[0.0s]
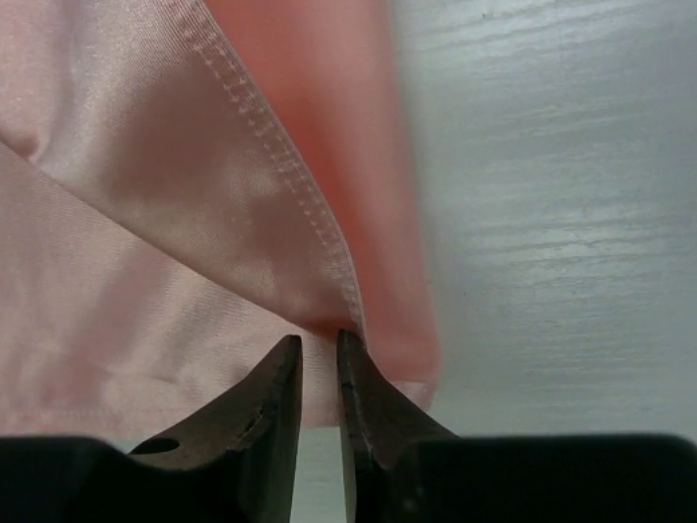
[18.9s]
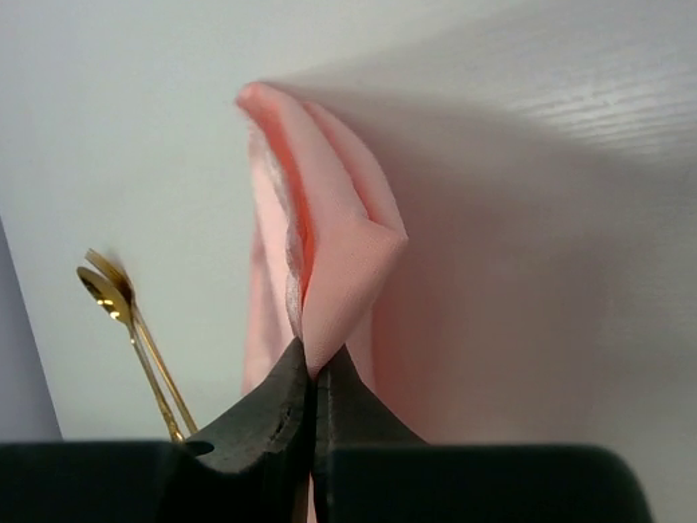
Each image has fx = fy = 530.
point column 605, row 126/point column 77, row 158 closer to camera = point column 605, row 126
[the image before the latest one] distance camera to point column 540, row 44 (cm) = 13.7
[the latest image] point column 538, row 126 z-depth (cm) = 22.0
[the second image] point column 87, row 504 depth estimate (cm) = 3.1
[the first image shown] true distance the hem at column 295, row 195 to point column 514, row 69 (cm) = 6.6
